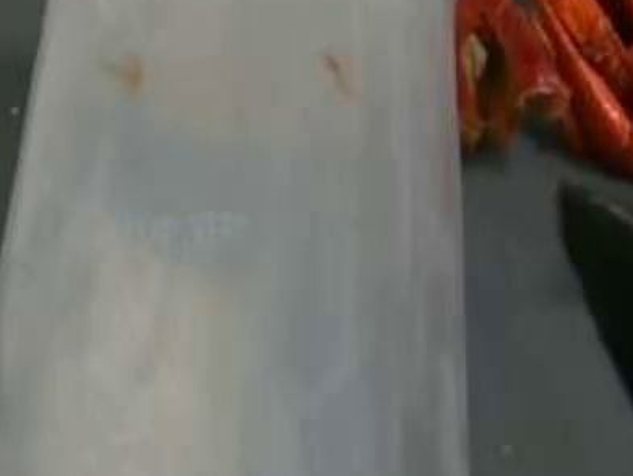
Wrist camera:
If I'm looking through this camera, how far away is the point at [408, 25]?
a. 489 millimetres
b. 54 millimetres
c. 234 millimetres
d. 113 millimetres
d.
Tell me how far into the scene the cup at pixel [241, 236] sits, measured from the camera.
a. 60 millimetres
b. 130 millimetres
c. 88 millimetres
c.
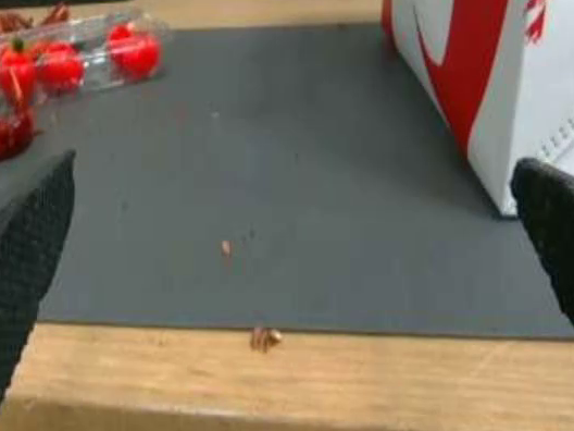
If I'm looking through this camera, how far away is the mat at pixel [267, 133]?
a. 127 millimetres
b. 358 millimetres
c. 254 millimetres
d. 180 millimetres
b.
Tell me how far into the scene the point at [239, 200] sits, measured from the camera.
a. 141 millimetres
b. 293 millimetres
b.
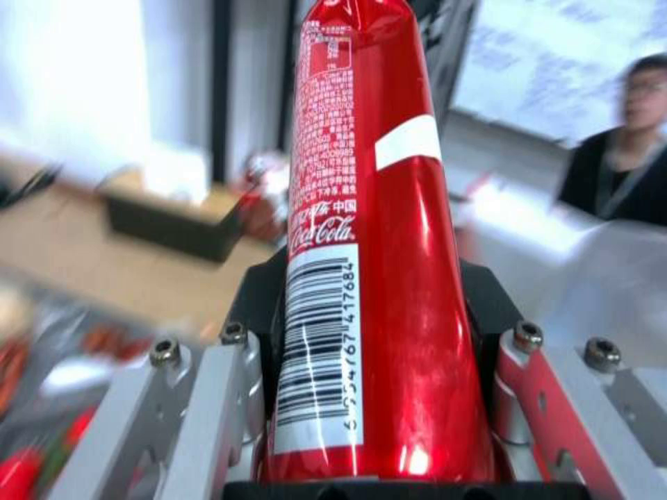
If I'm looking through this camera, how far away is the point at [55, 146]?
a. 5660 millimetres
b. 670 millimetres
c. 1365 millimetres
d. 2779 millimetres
b.
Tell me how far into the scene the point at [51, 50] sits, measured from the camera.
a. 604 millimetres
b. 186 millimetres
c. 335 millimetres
a.
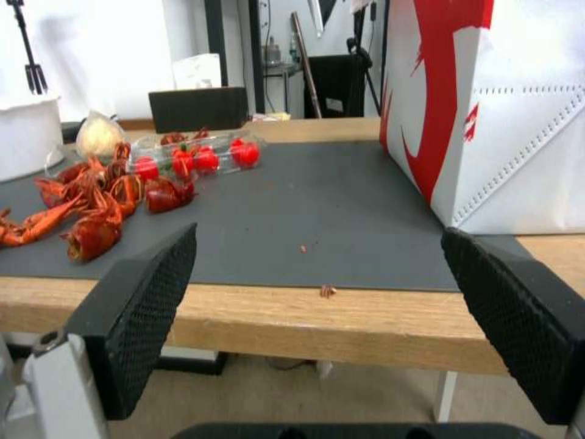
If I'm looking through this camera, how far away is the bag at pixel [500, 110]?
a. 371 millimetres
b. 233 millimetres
b.
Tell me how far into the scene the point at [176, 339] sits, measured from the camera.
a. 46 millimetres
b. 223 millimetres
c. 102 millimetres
b.
